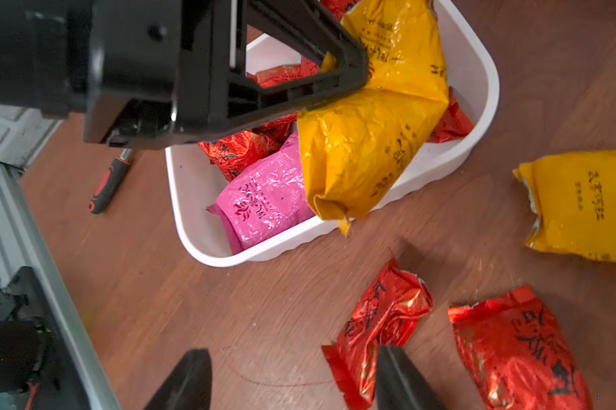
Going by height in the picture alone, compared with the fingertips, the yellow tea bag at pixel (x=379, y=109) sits higher.
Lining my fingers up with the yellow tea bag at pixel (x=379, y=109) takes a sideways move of 32 mm to the right.
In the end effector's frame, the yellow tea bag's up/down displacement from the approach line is 47 mm up.
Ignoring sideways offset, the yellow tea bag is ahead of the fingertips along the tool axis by 72 mm.
